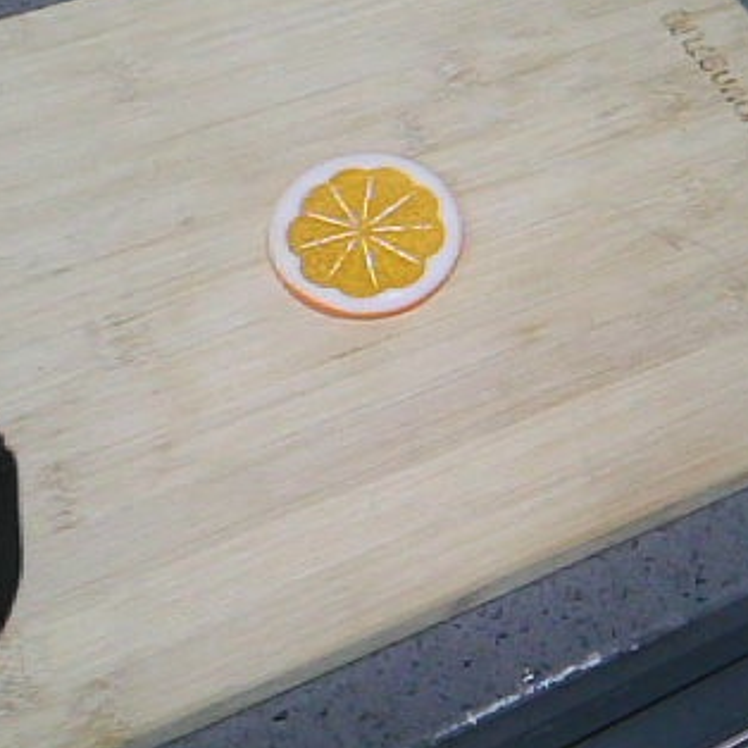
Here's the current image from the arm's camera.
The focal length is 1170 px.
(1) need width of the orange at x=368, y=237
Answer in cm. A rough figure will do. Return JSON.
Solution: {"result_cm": 6}
